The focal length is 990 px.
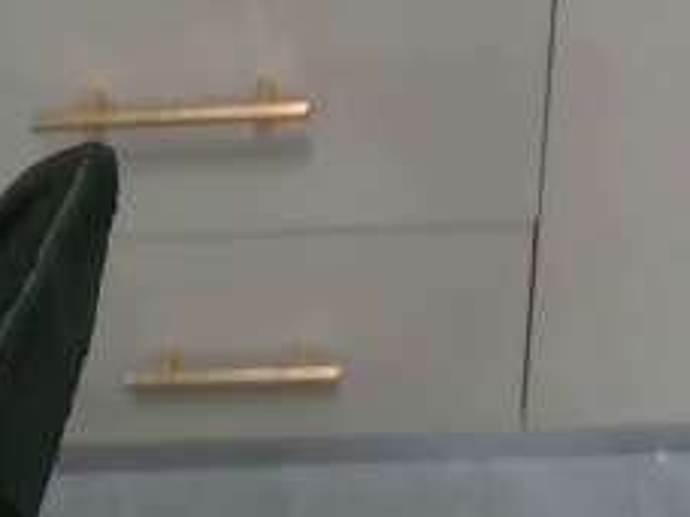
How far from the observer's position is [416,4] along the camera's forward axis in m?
0.50

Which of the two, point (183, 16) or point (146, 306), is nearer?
point (183, 16)

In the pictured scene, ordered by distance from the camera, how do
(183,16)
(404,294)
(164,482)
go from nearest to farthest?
(183,16) < (404,294) < (164,482)

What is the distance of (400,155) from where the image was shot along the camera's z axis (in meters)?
0.58

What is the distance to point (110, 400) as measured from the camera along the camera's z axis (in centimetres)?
78.4

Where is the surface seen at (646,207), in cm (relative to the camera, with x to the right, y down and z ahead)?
(19.1, -3.3, 61.1)

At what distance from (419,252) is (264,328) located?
0.13 m

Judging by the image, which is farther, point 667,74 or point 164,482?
point 164,482

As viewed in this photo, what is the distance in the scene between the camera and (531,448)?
34.17 inches

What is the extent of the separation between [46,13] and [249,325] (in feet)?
0.89

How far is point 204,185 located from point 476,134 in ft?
0.55

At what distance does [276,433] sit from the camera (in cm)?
81.3

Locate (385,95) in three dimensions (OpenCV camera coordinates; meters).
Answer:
(0.023, -0.092, 0.546)

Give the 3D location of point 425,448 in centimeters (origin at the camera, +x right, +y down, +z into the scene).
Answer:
(7.2, 16.6, 87.7)

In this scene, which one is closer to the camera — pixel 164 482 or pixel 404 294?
pixel 404 294

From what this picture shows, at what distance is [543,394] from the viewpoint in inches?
30.07

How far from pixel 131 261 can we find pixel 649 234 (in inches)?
13.28

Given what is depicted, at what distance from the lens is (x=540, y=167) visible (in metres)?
0.59

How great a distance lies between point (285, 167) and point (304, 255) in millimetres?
79

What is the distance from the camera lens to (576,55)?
1.721ft

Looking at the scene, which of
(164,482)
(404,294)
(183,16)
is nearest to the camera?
(183,16)

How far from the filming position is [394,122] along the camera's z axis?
0.56 metres

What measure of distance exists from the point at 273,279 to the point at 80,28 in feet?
0.72
